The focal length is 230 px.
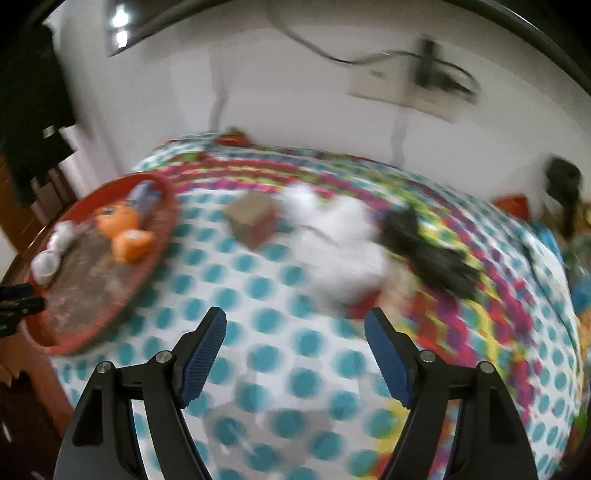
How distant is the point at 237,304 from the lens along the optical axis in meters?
0.196

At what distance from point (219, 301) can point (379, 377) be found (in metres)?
0.152

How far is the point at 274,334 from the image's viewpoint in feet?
0.583

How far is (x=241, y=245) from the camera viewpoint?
0.795 ft

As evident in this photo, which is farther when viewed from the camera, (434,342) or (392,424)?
(434,342)

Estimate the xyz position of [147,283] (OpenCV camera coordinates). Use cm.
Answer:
(-16.2, 3.6, 21.1)

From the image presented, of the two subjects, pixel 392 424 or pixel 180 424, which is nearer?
pixel 180 424

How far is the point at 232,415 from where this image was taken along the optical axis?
13.2cm

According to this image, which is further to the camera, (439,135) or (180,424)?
(439,135)

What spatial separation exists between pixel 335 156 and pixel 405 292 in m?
0.268

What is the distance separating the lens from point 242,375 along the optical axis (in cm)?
15.5

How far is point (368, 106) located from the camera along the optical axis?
29.2 cm

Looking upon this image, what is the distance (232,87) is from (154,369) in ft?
1.512

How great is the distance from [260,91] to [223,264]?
0.322m

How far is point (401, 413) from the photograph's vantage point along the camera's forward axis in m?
0.126

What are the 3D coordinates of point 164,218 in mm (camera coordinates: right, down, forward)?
(-181, -45, 277)

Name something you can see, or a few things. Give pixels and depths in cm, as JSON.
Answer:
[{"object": "polka-dot cloth", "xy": [296, 343], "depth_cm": 17.2}, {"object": "small cardboard box", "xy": [253, 218], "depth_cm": 20.9}]

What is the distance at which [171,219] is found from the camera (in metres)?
0.218
